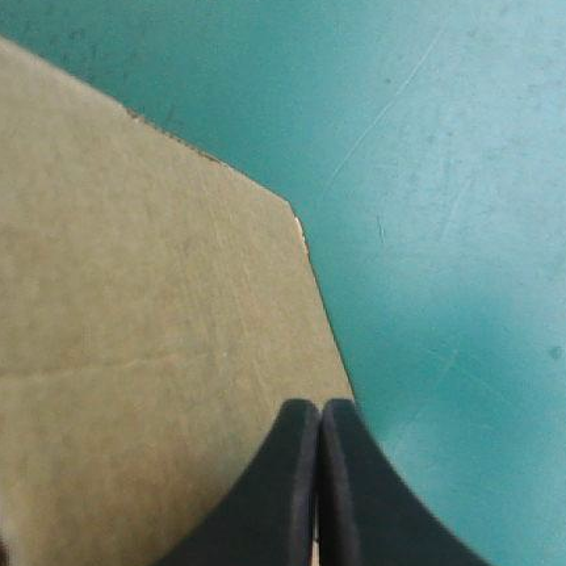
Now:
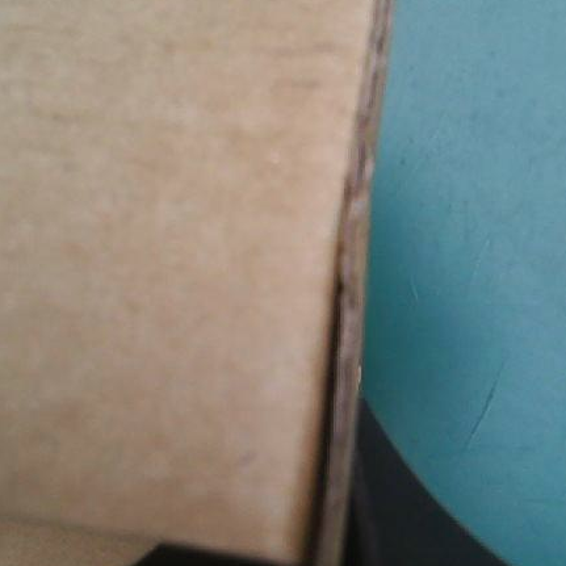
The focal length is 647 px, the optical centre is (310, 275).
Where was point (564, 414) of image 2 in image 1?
[527, 389]
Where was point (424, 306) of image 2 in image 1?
[384, 247]
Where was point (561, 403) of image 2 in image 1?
[526, 376]
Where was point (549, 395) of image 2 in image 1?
[513, 366]
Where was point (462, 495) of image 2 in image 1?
[400, 467]
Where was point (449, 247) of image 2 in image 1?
[421, 182]
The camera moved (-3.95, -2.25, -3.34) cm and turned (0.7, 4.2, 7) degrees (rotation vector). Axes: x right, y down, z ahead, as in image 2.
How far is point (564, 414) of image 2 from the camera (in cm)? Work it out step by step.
Same point in image 1: (527, 389)
Lens distortion: small
Without the rotation = (527, 389) rotated by (-0.7, -4.2, -7) degrees = (488, 371)
Disparity in x = 488 - 564 = -76 px
Pixels from centre = 488 - 310 = 178 px
Depth = (focal length · move right - pixels from centre · move ahead) / disparity = (647 · (-3.95) - 178 · (-3.34)) / (-76) = (-2555.65 - (-594.52)) / (-76) = -1961.13 / (-76) = 25.8 cm
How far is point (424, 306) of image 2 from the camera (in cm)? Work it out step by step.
Same point in image 1: (384, 247)
Lens distortion: small
Without the rotation = (384, 247) rotated by (-0.7, -4.2, -7) degrees = (333, 249)
Disparity in x = 333 - 424 = -91 px
Pixels from centre = 333 - 310 = 23 px
Depth = (focal length · move right - pixels from centre · move ahead) / disparity = (647 · (-3.95) - 23 · (-3.34)) / (-91) = (-2555.65 - (-76.82)) / (-91) = -2478.83 / (-91) = 27.2 cm
